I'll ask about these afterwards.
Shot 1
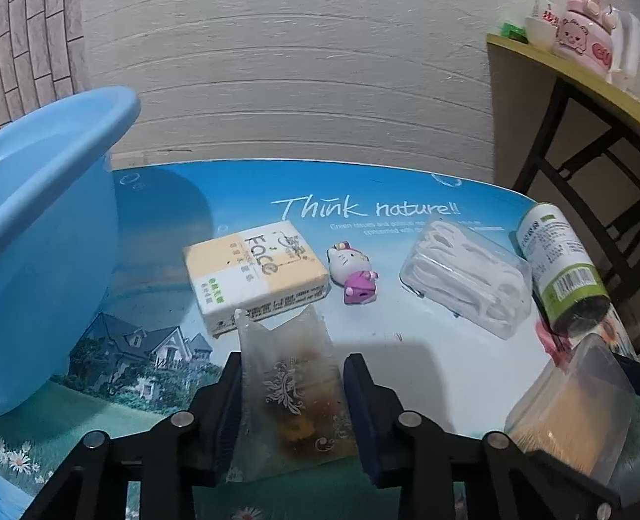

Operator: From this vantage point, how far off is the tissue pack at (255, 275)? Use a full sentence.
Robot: The z-distance from the camera to the tissue pack at (255, 275) is 13.5 cm.
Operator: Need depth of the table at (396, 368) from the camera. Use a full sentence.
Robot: The table at (396, 368) lies at roughly 13.4 cm from the camera.
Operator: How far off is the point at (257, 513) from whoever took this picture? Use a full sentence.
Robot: Relative to the camera, the point at (257, 513) sits at a depth of 8.1 cm.
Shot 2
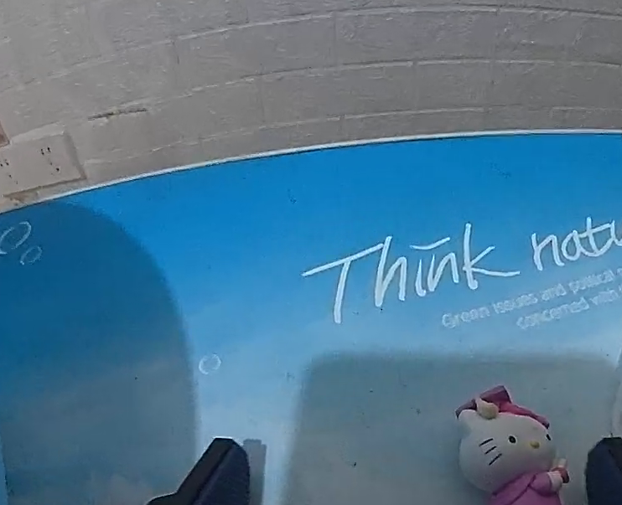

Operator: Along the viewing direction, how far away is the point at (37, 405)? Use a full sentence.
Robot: Measured from the camera, the point at (37, 405) is 14.8 cm away.
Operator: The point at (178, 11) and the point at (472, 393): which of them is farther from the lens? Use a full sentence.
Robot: Between the point at (178, 11) and the point at (472, 393), the greater distance from the camera belongs to the point at (178, 11).
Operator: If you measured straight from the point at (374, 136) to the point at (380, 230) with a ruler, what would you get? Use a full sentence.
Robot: The distance from the point at (374, 136) to the point at (380, 230) is 55.1 cm.
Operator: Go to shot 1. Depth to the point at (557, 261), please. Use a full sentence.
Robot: The distance between the lens and the point at (557, 261) is 15.7 cm.
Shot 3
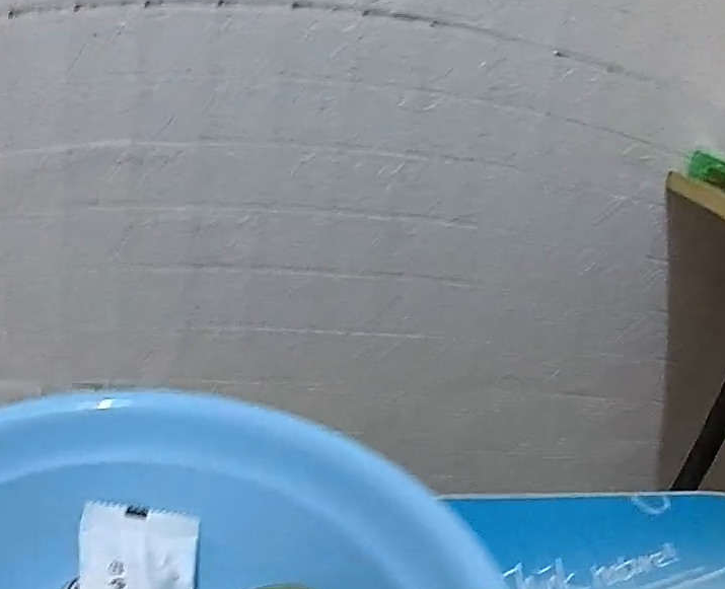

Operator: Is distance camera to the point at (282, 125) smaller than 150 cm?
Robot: yep
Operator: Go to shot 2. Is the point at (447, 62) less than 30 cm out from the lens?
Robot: nope
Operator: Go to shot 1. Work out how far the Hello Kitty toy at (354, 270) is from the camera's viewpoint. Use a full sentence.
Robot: Along the camera's viewing axis, the Hello Kitty toy at (354, 270) is 15.4 cm out.
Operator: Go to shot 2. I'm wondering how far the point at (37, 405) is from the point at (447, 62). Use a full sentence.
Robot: The actual distance between the point at (447, 62) and the point at (37, 405) is close to 61.3 cm.
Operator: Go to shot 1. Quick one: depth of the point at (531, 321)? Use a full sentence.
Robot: Along the camera's viewing axis, the point at (531, 321) is 16.4 cm out.
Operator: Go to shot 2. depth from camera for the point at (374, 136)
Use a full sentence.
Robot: The photo places the point at (374, 136) at a depth of 70.5 cm.
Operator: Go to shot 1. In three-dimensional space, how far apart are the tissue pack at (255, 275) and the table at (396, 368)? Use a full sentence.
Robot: A string stretched from the tissue pack at (255, 275) to the table at (396, 368) would measure 7.9 cm.
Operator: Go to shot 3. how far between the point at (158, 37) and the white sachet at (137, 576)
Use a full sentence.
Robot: distance from the point at (158, 37) to the white sachet at (137, 576) is roughly 56.9 cm
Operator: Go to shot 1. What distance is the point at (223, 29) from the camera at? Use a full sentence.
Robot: The camera sees the point at (223, 29) at a depth of 46.9 cm.
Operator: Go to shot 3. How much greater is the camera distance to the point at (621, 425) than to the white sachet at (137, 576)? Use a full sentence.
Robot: Relative to the white sachet at (137, 576), the point at (621, 425) is further back by 70.7 cm.
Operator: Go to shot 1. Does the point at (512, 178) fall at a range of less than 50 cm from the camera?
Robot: nope
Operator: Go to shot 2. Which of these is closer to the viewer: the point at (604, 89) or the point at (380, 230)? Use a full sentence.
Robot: Measured from the camera, the closer of the point at (604, 89) and the point at (380, 230) is the point at (380, 230).
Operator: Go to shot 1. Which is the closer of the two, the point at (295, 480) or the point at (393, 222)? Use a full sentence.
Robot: Comparing how far the point at (295, 480) and the point at (393, 222) are from the camera, the nearer is the point at (295, 480).
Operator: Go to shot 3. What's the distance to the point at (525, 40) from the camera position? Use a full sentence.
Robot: From the look of it, the point at (525, 40) is 67.7 cm from the camera.
